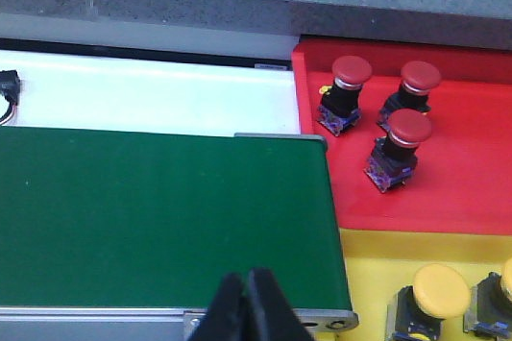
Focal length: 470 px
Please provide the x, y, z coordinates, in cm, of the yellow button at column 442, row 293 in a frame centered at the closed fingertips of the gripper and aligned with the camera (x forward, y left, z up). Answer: 19.3, -12.6, -4.2
